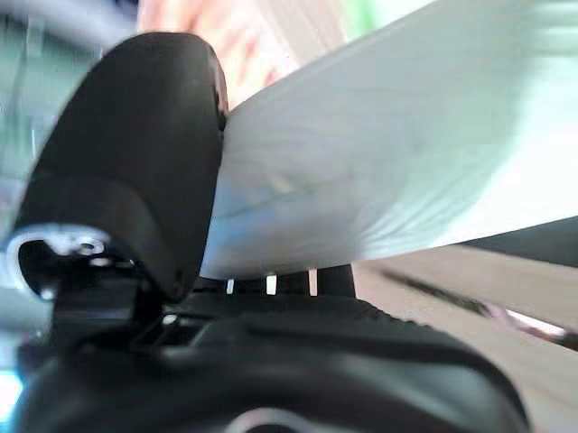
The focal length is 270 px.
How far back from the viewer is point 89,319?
53mm

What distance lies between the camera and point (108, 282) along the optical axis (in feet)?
0.180

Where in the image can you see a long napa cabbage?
(397, 135)
